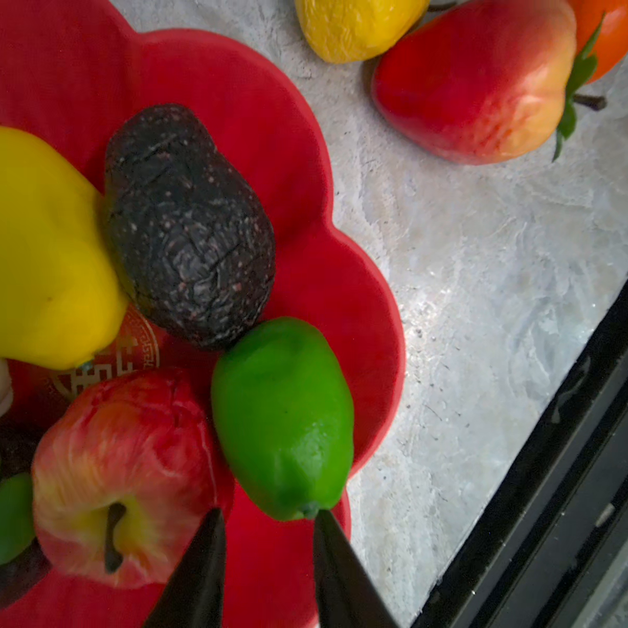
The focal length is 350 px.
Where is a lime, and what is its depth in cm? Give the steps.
Position in the image: (281, 419)
Opposite edges: (220, 444), (351, 396)
Size in pixels = sqrt((351 - 220)**2 + (444 - 396)**2) = 140 px
True size ~ 4.5 cm
Depth = focal length * true size / size in pixels = 350 * 4.5 / 140 = 11.2 cm
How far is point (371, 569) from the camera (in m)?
0.182
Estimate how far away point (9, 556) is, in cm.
11.3
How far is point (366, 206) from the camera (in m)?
0.175
